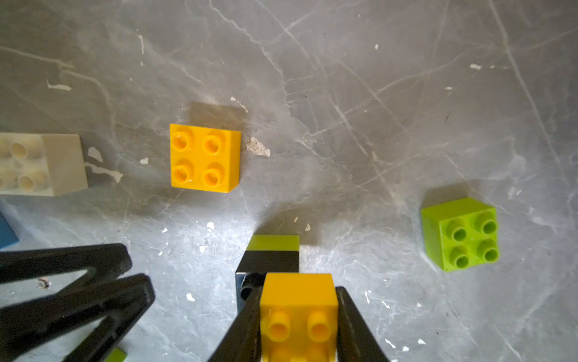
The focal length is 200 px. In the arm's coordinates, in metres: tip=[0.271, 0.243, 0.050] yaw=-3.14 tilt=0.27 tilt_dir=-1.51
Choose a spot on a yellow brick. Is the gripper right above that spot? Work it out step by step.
Yellow brick: pixel (205, 150)
Spot straight below the gripper: (297, 298)
Offset right in the image: about -0.047 m
Offset up in the image: about 0.062 m
Image right, in the arm's axes = (cos(yaw), sin(yaw)) = (cos(-3.14), sin(-3.14)) = (-1.000, -0.002)
Image up, in the arm's axes = (-sin(yaw), cos(yaw)) = (0.002, -1.000)
Move = offset right * image right + offset up * image up = -0.047 * (-1.000, -0.002) + 0.062 * (0.002, -1.000) = (0.047, -0.062) m
Target = tip + move = (0.271, 0.243) + (0.047, -0.062) = (0.318, 0.181) m
Length of the move = sqrt(0.047^2 + (-0.062)^2) = 0.078 m
Lined up (within 0.02 m)? 0.078 >= 0.02, so no
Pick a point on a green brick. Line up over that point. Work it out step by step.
Green brick: pixel (460, 223)
Spot straight below the gripper: (297, 298)
Offset right in the image: about 0.091 m
Offset up in the image: about 0.025 m
Image right, in the arm's axes = (cos(yaw), sin(yaw)) = (cos(-3.14), sin(-3.14)) = (-1.000, -0.002)
Image up, in the arm's axes = (-sin(yaw), cos(yaw)) = (0.002, -1.000)
Move = offset right * image right + offset up * image up = 0.091 * (-1.000, -0.002) + 0.025 * (0.002, -1.000) = (-0.091, -0.025) m
Target = tip + move = (0.271, 0.243) + (-0.091, -0.025) = (0.180, 0.218) m
Length of the move = sqrt((-0.091)^2 + (-0.025)^2) = 0.094 m
Already lined up (within 0.02 m)? 0.094 >= 0.02, so no
